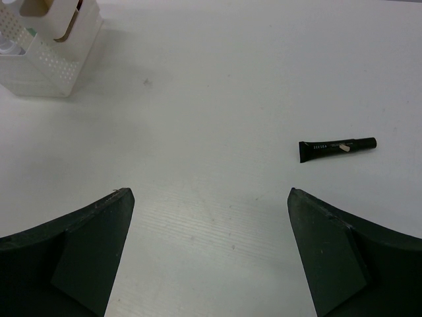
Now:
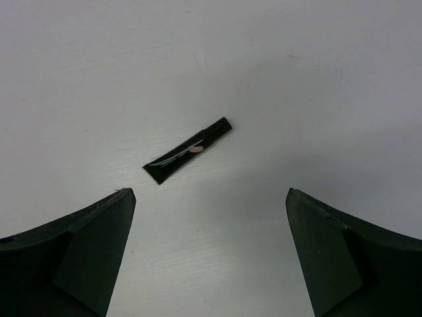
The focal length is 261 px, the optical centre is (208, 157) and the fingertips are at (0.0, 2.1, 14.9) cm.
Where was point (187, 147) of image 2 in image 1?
[339, 143]
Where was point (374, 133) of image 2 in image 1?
out of view
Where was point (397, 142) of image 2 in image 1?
out of view
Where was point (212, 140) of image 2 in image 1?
[360, 147]
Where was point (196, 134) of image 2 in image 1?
[349, 139]
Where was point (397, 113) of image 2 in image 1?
out of view
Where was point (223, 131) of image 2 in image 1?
[370, 145]
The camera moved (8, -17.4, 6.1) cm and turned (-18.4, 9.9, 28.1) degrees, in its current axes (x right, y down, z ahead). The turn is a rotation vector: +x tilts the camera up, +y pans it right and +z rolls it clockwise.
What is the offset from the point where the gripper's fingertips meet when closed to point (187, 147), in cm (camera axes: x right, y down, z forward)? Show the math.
In image 1: (339, 143)
Lens distortion: small
Without the rotation = (339, 143) rotated by (18.4, -9.9, -28.1) degrees = (255, 8)
Parallax in y = 8 − 147 = -139 px
Pixels from centre = 8 − 157 = -149 px
Depth = (focal length × move down − pixels from centre × move ahead) ÷ parallax = (261 × (-17.4) − (-149) × 6.1) ÷ (-139) = (-4541.4 − (-908.9)) ÷ (-139) = -3632.5 ÷ (-139) = 26.1 cm
Right of the camera = (x − centre x) × depth ÷ focal length = (187 − 208) × 26.1 ÷ 261 = -2.1 cm
Down from the camera = (y − centre y) × depth ÷ focal length = (147 − 157) × 26.1 ÷ 261 = -1.0 cm
Offset = (right, down, depth) − fingertips = (-2.1, -1.0, 26.1) − (0.0, 2.1, 14.9) = (-2.1, -3.1, 11.2) cm
Would closing now pinch that exact spot? no
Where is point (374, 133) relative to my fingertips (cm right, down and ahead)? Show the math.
In image 1: out of view, so can't triangulate
Depth by eye ≈ 25.8 cm
Right of the camera ≈ 16.7 cm
Down from the camera ≈ -2.4 cm
Offset = (right, down, depth) − fingertips = (16.7, -2.4, 25.8) − (0.0, 2.1, 14.9) = (16.7, -4.5, 10.9) cm
Would closing now pinch that exact spot? no
